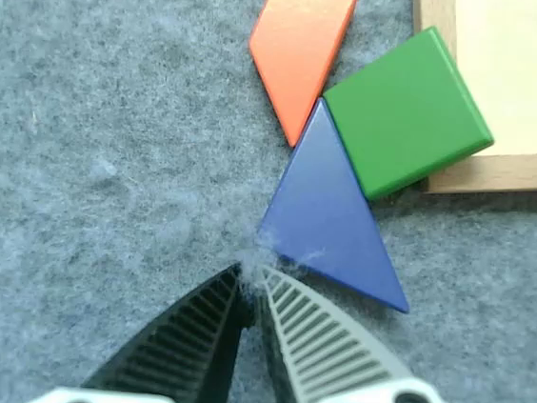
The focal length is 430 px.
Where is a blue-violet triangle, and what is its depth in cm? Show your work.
Pixel: (328, 216)
Opposite edges: (266, 246), (367, 203)
Size in pixels = sqrt((367 - 266)**2 + (246 - 203)**2) = 110 px
Actual size ~ 3.1 cm
Depth = focal length * actual size / size in pixels = 430 * 3.1 / 110 = 12.1 cm
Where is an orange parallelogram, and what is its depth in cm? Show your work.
Pixel: (301, 46)
Opposite edges: (251, 33), (331, 67)
Size in pixels = sqrt((331 - 251)**2 + (67 - 33)**2) = 87 px
Actual size ~ 2.6 cm
Depth = focal length * actual size / size in pixels = 430 * 2.6 / 87 = 12.9 cm
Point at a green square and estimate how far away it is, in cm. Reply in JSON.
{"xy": [407, 111], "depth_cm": 11.5}
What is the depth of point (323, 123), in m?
0.12
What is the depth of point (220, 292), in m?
0.12
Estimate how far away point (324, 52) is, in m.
0.12
